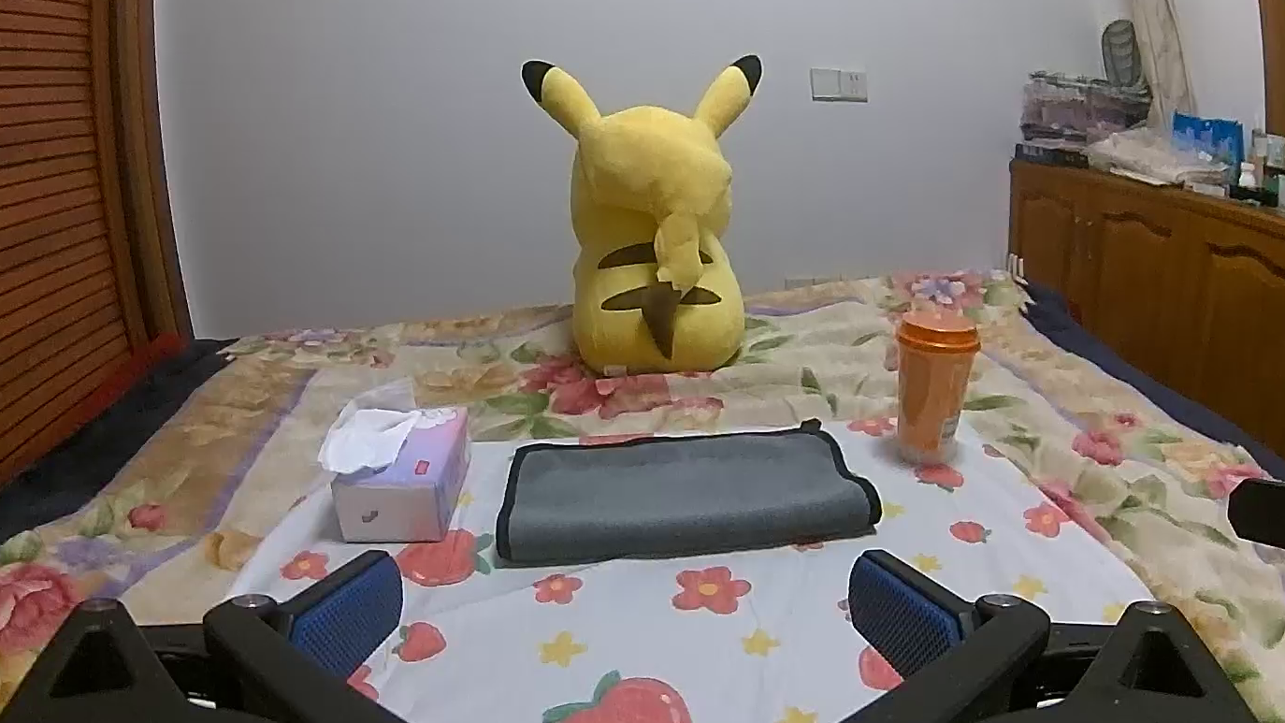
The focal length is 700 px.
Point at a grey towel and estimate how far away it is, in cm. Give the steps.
Pixel: (681, 498)
Edge pixels: (500, 509), (866, 479)
Apparent size = sqrt((866 - 500)**2 + (509 - 479)**2) = 367 px
True size ~ 30.0 cm
Distance from the camera = focal length * true size / apparent size = 700 * 30.0 / 367 = 57.2 cm
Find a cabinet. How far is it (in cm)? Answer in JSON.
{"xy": [1205, 301], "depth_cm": 113.7}
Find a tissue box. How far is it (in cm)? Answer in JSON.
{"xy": [405, 479], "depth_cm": 52.0}
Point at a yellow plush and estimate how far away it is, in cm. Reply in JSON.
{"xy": [653, 236], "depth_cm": 87.4}
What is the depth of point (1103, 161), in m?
1.442
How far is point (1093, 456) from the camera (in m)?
0.643
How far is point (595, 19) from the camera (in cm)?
164.3
